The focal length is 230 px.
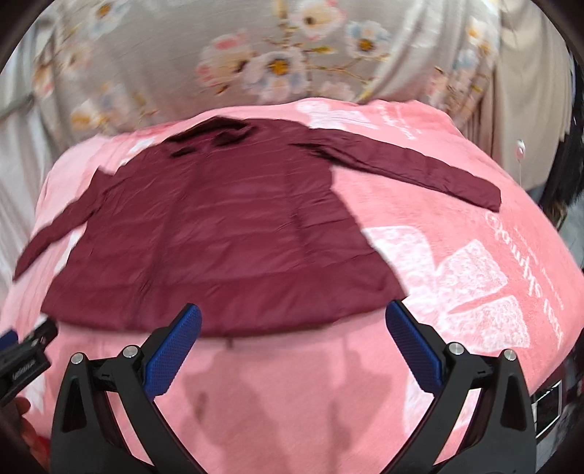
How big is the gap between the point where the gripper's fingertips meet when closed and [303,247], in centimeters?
11.5

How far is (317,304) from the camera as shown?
0.177m

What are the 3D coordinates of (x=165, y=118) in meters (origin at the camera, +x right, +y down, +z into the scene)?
(-0.450, -0.422, 0.630)

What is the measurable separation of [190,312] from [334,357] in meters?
0.132

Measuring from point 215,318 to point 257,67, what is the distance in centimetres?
72.3

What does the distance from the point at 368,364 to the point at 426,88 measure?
0.937m

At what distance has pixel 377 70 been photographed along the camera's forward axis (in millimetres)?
589

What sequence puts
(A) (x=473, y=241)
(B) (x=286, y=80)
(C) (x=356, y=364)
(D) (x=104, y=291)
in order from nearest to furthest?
(C) (x=356, y=364) < (D) (x=104, y=291) < (A) (x=473, y=241) < (B) (x=286, y=80)

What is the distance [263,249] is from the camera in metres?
0.237

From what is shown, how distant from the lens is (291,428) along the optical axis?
12.8 cm

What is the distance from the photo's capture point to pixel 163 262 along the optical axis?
8.76 inches

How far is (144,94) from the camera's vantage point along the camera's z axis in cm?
52.3

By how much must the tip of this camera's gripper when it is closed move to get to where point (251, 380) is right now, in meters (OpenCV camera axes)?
(-0.035, 0.085, 0.030)

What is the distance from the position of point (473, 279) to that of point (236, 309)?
27.1 cm

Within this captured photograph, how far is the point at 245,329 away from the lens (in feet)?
0.564

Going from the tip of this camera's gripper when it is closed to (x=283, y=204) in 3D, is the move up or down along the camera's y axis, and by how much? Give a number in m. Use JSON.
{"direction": "up", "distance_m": 0.078}

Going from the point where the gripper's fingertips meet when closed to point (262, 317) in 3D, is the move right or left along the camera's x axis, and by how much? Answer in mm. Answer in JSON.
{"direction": "left", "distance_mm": 25}

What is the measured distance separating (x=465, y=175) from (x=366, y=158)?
222 millimetres

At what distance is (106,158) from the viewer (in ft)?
1.671

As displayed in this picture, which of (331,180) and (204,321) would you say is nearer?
(204,321)

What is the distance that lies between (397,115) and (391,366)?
778mm

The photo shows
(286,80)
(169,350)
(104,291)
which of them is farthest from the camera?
(286,80)

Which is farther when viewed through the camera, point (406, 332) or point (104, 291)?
point (104, 291)

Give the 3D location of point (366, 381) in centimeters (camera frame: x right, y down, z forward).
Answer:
(6.3, 12.2, 15.1)

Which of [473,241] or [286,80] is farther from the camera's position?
[286,80]

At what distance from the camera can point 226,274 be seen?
8.33 inches

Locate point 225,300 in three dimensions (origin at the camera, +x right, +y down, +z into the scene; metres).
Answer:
(-0.057, 0.056, 0.185)
